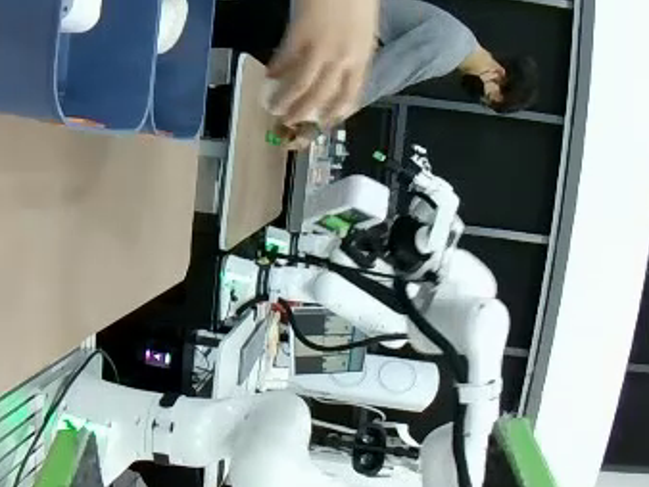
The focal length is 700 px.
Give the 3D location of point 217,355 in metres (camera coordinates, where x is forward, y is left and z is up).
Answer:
(2.186, 0.338, -0.359)

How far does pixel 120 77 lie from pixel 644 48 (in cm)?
416.8

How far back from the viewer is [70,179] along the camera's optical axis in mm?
664

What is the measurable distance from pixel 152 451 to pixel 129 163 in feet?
1.549

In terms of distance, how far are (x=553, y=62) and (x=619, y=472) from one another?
2830mm

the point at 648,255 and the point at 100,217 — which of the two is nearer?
the point at 100,217

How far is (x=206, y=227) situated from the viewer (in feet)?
7.031

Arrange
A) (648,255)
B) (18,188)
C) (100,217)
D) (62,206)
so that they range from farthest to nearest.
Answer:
(648,255), (100,217), (62,206), (18,188)

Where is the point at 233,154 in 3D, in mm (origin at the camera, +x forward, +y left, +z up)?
(2132, 280, 277)

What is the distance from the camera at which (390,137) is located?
14.631ft

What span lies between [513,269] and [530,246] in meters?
0.190

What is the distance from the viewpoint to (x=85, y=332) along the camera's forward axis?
0.753 metres

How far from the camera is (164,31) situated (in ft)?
2.196

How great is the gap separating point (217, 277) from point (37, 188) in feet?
4.968

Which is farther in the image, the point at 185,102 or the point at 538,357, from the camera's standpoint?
the point at 538,357

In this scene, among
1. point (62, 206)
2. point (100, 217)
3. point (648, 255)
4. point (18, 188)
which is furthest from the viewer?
point (648, 255)

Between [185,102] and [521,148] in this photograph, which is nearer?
[185,102]

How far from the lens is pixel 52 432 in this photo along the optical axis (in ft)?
3.200

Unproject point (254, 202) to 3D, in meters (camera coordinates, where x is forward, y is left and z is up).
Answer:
(2.514, 0.253, 0.150)

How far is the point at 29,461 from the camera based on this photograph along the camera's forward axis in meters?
0.932

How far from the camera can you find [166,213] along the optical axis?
101.7 centimetres

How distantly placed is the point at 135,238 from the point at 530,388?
405.3 centimetres

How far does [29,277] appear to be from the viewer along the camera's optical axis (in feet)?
1.959
